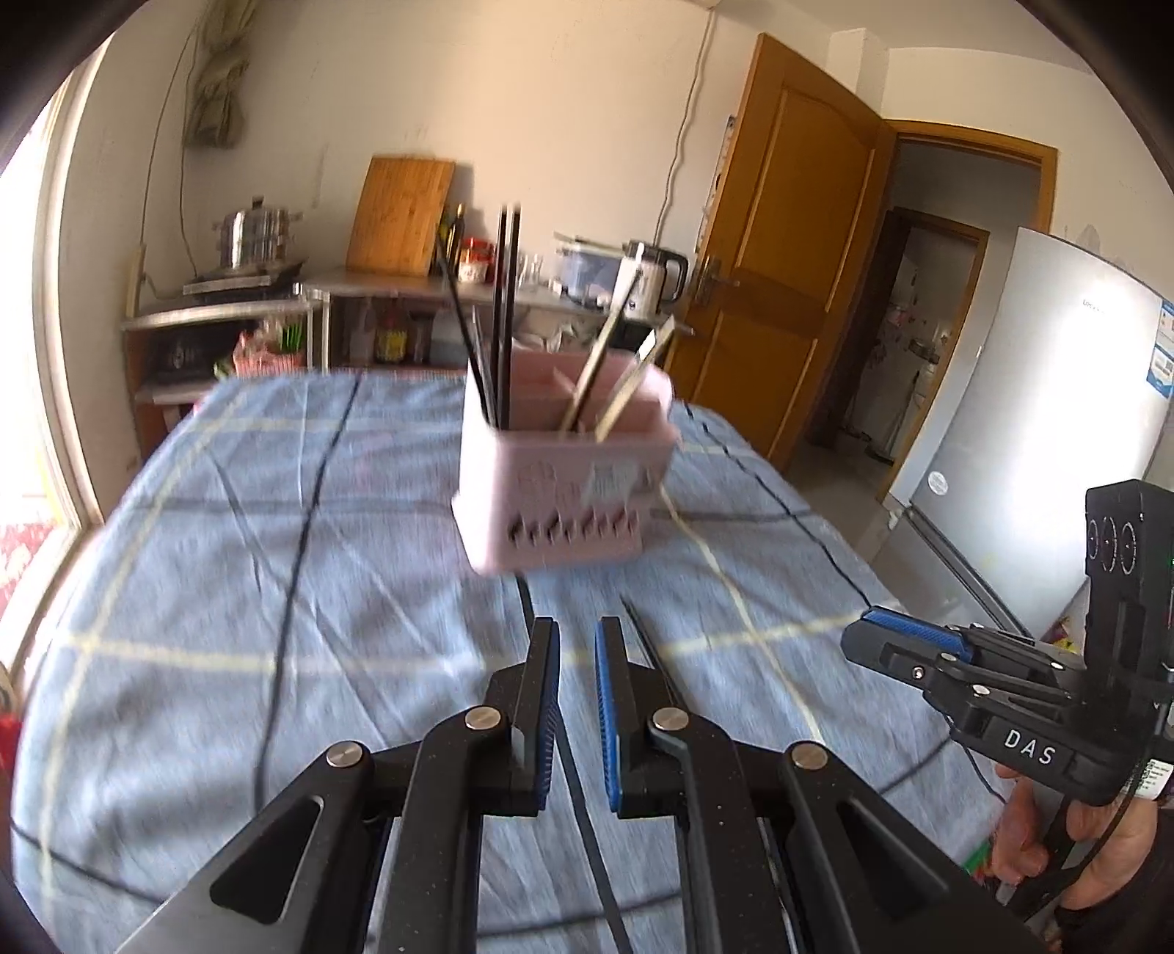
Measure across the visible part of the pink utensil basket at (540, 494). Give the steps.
Real size: about 16.6 cm
Edges: (563, 565), (568, 355)
Apparent size = sqrt((568 - 563)^2 + (565 - 355)^2) = 210 px
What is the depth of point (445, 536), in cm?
33.6
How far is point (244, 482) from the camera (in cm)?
32.1
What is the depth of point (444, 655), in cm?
25.1
